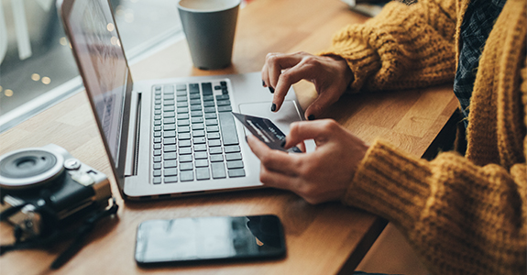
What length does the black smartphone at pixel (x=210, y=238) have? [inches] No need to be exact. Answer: About 5 inches
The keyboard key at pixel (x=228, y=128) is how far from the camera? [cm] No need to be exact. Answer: About 61 centimeters
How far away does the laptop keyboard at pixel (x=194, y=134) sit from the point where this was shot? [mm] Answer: About 606 millimeters
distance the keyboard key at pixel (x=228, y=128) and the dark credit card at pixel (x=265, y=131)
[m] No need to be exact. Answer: About 0.06 meters
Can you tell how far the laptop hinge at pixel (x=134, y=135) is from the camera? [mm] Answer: About 597 millimeters
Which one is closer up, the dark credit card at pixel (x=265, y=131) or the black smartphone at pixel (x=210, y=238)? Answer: The black smartphone
